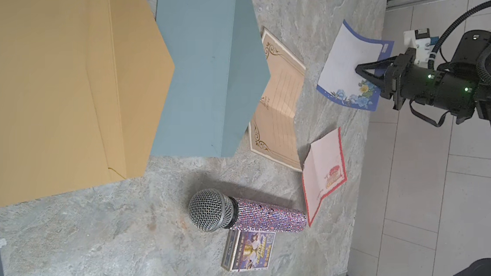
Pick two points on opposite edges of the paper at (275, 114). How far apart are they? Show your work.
Physical size ~ 18.1 cm
Endpoints: (274, 161), (279, 41)
Size in the image = sqrt((279 - 274)**2 + (161 - 41)**2) = 120 px
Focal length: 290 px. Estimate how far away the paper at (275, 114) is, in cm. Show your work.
Distance = focal length * physical size / size in the image = 290 * 18.1 / 120 = 43.7 cm
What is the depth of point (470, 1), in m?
0.674
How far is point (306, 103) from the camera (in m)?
0.540
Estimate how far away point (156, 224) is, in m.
0.347
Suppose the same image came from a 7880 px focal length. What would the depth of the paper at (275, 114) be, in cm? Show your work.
Distance = focal length * physical size / size in the image = 7880 * 18.1 / 120 = 1188.6 cm
